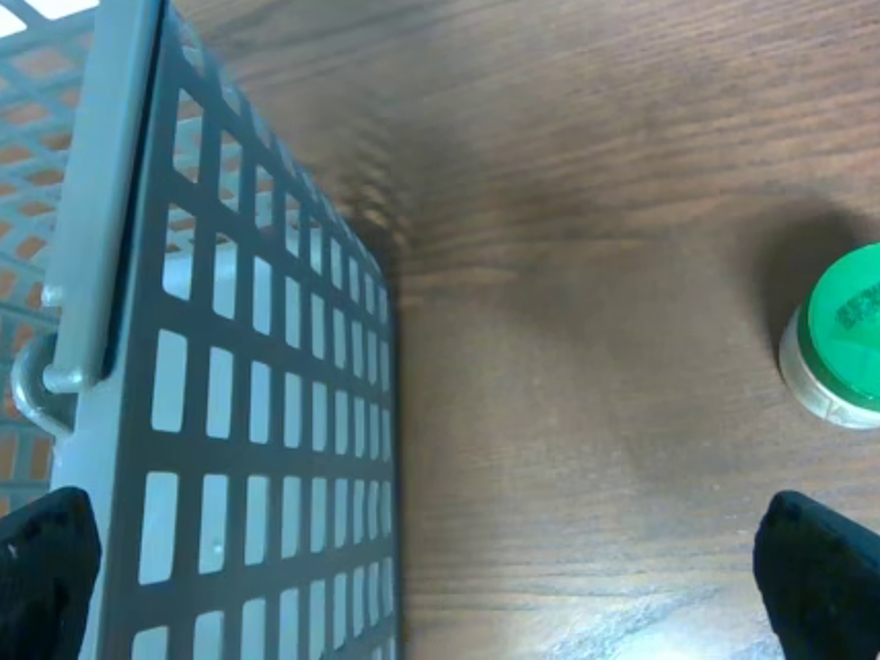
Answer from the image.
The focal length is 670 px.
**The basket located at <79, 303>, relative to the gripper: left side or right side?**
left

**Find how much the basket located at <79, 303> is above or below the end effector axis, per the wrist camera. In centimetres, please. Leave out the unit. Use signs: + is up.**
1.4

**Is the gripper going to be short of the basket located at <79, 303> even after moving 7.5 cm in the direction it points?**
No.

